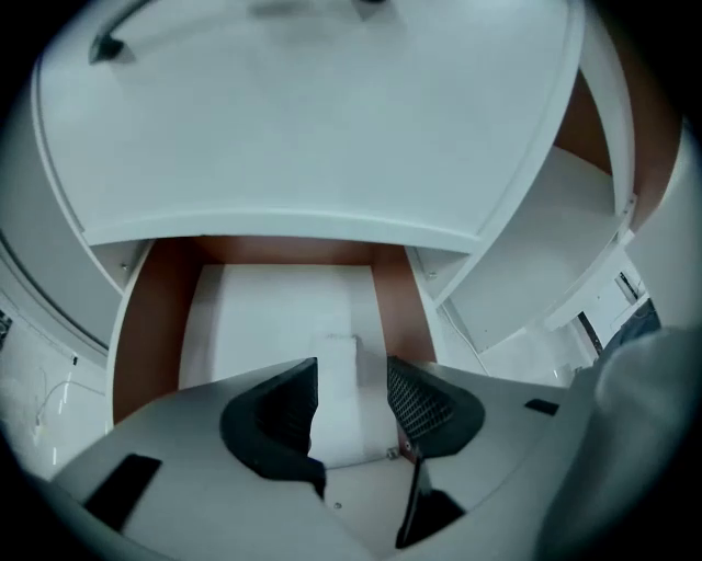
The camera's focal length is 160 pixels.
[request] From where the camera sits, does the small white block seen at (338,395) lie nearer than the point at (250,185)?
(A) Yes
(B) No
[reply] B
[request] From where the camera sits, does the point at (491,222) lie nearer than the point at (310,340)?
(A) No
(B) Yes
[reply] B
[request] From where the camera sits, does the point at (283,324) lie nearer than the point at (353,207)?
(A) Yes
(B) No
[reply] B
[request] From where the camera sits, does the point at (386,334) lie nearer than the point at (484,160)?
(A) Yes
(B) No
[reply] B
